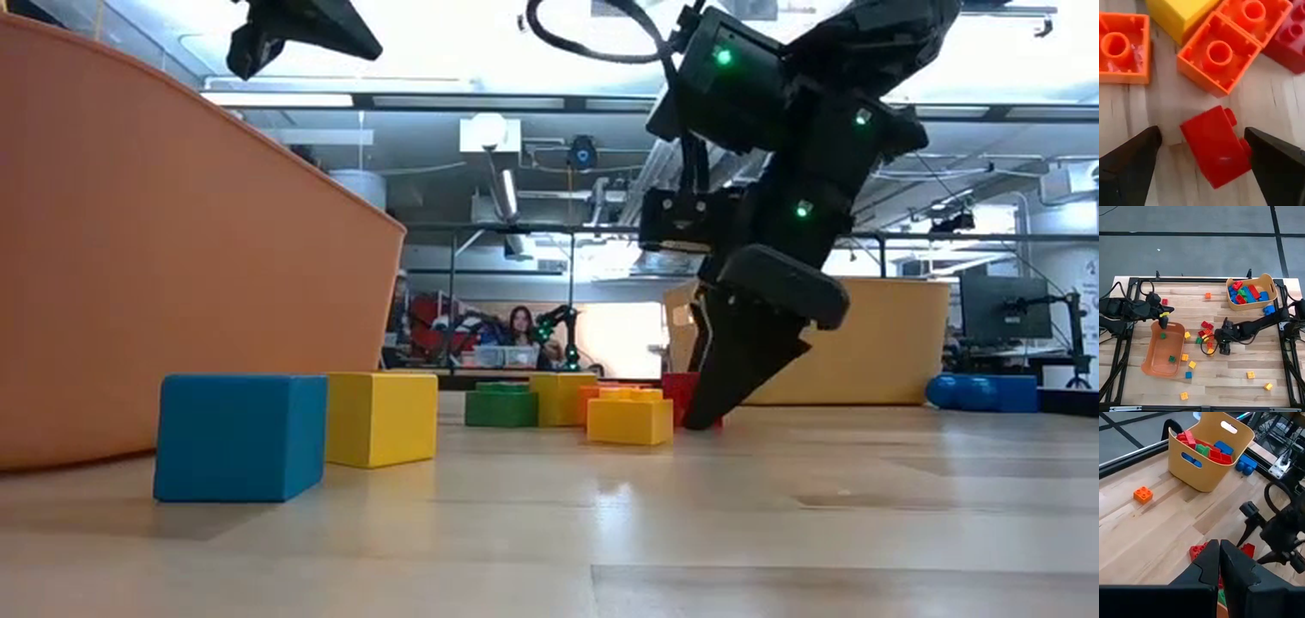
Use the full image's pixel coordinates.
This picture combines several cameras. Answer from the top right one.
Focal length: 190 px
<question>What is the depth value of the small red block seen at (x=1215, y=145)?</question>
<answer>8.4cm</answer>
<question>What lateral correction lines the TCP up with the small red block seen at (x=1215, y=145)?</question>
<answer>0.3cm right</answer>
